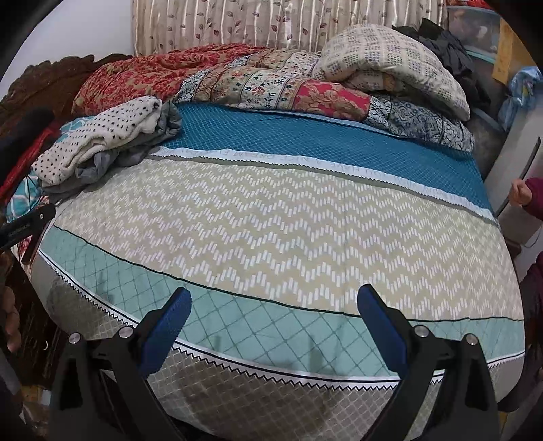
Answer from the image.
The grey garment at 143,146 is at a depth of 461 mm.
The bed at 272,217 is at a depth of 335 mm.
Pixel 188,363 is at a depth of 189 mm.
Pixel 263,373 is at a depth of 188 mm.
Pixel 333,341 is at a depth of 211 mm.
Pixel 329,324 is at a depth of 226 mm.
